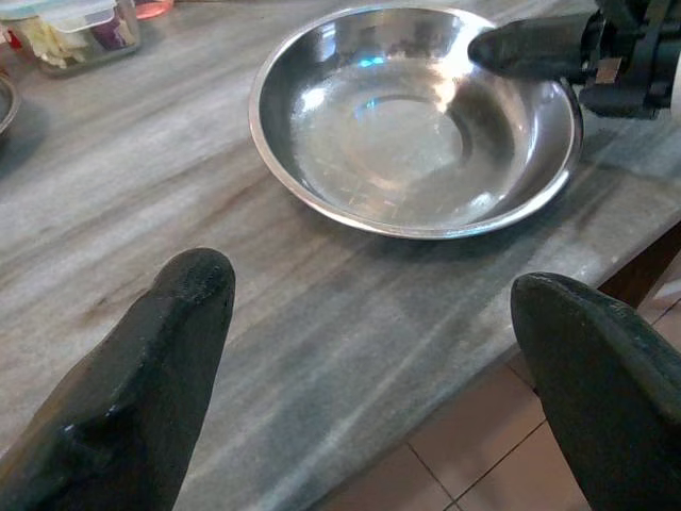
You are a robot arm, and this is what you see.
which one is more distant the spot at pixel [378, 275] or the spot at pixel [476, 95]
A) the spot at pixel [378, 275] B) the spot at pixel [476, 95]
B

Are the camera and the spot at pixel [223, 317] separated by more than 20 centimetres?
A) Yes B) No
B

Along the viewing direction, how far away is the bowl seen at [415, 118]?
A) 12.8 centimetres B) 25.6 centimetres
B

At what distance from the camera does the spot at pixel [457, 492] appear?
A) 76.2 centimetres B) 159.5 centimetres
A

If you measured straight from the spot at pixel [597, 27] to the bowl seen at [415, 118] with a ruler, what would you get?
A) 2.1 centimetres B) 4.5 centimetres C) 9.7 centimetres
C

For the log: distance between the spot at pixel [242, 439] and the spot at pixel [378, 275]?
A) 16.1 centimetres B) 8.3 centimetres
B

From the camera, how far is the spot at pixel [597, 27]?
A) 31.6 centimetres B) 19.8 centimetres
B

